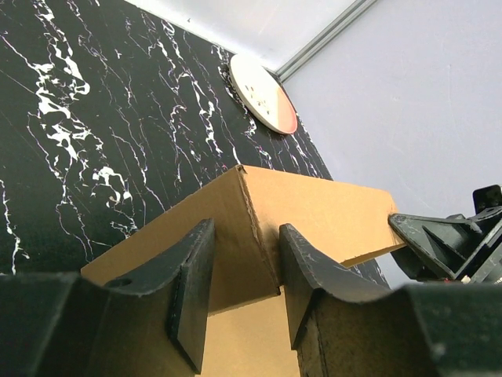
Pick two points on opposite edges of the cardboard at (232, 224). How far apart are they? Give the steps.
Physical span ≈ 6.0 cm
Edge pixels: (216, 179), (260, 299)
Span in pixels = sqrt((260 - 216)^2 + (299 - 179)^2) = 128 px
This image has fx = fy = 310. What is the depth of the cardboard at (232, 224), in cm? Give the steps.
Depth = focal length * physical span / span in pixels = 310 * 6.0 / 128 = 14.5 cm
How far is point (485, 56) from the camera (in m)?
0.627
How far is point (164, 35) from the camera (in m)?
0.512
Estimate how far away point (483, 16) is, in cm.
62.5
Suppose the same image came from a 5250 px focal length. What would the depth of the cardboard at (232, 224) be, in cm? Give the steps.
Depth = focal length * physical span / span in pixels = 5250 * 6.0 / 128 = 246.1 cm
